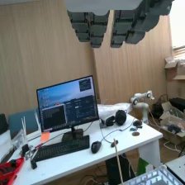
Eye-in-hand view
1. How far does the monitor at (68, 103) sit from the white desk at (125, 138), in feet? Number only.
2
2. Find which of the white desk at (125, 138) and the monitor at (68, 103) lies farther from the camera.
monitor
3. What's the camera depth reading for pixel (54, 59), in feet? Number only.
9
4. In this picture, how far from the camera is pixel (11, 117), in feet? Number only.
8
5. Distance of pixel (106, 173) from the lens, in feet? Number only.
5
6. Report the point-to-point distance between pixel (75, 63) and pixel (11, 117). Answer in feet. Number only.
5
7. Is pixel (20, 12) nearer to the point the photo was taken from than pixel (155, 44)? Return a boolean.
True
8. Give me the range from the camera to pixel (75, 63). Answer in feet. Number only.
9
